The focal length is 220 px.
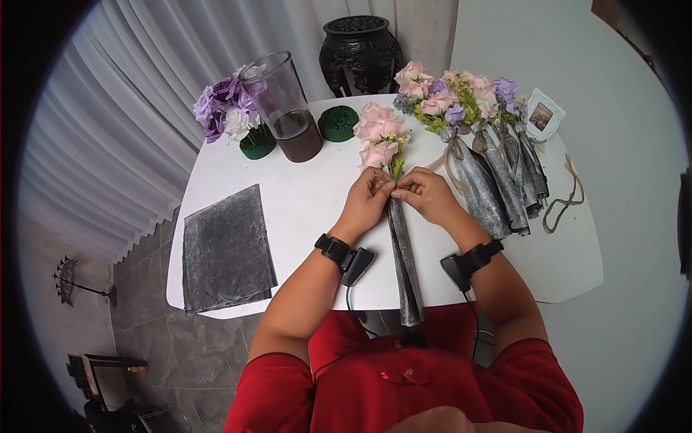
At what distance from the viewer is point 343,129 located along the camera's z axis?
0.47m

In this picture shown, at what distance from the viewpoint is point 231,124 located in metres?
0.37

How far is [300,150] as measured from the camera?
1.487ft

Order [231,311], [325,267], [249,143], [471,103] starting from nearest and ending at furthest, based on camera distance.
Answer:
1. [325,267]
2. [231,311]
3. [471,103]
4. [249,143]

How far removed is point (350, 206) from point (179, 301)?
1.646 ft

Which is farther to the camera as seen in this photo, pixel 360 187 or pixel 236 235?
pixel 236 235

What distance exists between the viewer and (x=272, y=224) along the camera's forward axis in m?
0.45

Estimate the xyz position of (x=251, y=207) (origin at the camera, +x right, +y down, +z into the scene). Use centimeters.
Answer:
(-24.0, -3.7, 46.7)

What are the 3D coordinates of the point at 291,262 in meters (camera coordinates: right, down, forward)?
(-0.128, 0.076, 0.416)

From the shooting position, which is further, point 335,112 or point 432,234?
point 335,112

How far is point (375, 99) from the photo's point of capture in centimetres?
54.4

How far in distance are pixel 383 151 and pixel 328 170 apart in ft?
0.46

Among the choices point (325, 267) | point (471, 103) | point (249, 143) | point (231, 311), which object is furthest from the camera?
point (249, 143)

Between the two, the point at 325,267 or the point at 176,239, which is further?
the point at 176,239

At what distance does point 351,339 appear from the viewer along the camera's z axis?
19.96 inches

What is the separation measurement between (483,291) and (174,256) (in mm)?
724

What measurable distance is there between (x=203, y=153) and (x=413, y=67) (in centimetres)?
66.2

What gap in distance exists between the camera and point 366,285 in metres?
0.38

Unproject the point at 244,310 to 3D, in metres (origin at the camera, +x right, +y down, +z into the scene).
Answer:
(-0.233, 0.179, 0.391)

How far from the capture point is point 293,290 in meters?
0.33

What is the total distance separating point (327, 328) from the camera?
53.5 cm

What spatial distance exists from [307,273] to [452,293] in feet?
0.85

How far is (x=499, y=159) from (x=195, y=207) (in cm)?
77.2
